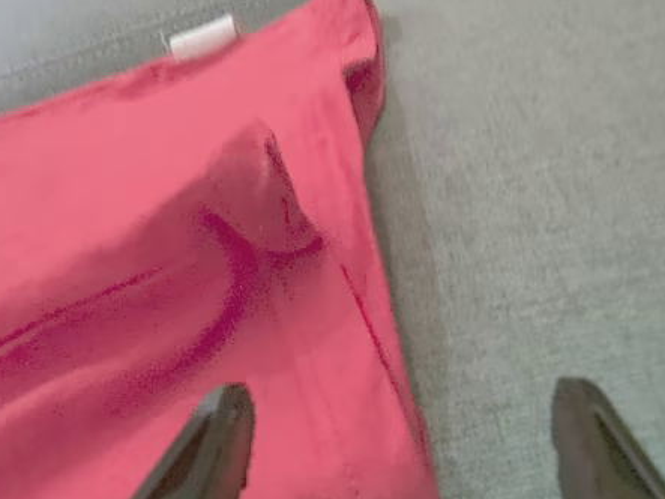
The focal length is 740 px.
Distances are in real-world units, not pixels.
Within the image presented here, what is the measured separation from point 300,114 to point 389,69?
0.165ft

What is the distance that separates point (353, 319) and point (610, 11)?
0.149 metres

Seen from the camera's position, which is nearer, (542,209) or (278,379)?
(278,379)

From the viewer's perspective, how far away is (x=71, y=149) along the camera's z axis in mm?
270

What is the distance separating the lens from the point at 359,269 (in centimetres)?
15.3

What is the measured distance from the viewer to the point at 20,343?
0.168m

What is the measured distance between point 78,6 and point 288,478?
0.448m

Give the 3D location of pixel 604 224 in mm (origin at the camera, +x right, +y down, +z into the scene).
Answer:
(60, -5, 161)

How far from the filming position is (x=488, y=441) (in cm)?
13.0

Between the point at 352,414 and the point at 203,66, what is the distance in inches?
7.55

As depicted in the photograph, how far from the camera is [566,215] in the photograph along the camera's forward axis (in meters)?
0.167

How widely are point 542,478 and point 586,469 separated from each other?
4.1cm

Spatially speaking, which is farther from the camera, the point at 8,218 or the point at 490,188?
the point at 8,218

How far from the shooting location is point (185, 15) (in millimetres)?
474

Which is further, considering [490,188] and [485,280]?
[490,188]

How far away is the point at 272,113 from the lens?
223 mm

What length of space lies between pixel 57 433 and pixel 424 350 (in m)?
0.076

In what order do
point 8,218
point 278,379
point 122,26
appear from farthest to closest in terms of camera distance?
point 122,26 > point 8,218 > point 278,379

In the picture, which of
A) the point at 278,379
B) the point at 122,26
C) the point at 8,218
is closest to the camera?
the point at 278,379

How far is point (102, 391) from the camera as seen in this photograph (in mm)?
152

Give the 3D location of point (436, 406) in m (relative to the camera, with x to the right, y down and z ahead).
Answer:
(0.020, 0.030, 0.139)

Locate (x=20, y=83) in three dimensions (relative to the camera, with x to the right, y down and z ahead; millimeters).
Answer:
(-194, -102, 496)

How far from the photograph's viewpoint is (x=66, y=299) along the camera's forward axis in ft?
0.534
